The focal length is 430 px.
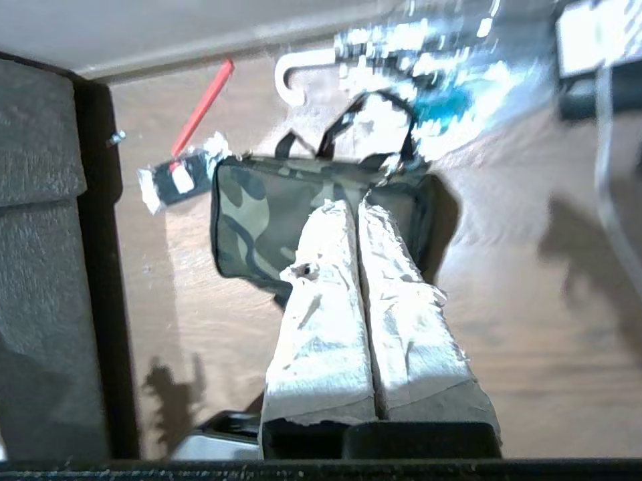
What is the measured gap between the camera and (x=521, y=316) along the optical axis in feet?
2.316

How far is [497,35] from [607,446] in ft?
2.196

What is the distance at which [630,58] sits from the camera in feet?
1.814

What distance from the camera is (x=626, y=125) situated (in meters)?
0.627

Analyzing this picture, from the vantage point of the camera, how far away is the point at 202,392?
38.14 inches

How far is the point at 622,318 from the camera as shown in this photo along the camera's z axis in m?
0.658

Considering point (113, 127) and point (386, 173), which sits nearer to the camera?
point (386, 173)

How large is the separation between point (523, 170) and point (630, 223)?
0.561 feet

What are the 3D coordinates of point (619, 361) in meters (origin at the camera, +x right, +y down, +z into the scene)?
(0.464, 0.189, 0.667)

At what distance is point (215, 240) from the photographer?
687mm

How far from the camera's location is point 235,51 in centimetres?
78.7

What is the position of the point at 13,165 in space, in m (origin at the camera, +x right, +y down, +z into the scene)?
(-0.535, -0.131, 0.735)

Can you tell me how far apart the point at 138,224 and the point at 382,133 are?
23.08 inches

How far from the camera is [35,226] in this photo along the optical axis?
800 mm

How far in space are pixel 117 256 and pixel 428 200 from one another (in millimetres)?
754

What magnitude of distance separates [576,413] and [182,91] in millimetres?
931

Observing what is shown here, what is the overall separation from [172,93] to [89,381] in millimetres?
641

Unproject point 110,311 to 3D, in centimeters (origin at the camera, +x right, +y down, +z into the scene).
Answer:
(-51.0, 17.2, 103.0)

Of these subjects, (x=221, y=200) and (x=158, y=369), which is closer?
(x=221, y=200)

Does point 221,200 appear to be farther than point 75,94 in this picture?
No

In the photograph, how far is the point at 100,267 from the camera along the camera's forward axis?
101.2 cm
